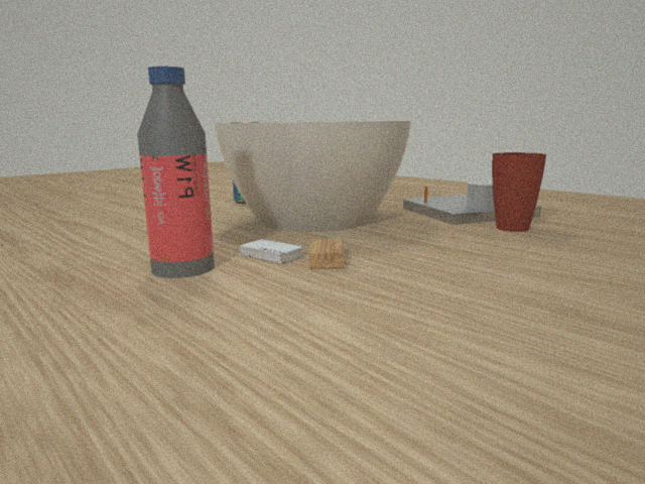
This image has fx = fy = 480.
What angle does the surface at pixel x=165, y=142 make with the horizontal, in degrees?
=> roughly 90 degrees
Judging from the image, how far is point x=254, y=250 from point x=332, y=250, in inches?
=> roughly 3.3 in
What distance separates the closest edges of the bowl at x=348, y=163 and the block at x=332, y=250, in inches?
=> roughly 3.3 in
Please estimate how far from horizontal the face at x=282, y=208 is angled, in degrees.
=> roughly 61 degrees
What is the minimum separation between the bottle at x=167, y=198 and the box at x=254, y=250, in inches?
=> roughly 1.4 in
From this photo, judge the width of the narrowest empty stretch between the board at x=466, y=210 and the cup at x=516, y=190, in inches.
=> roughly 1.0 in
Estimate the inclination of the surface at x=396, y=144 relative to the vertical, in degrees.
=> roughly 13 degrees
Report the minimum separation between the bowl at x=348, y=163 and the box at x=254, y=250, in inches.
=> roughly 2.9 in
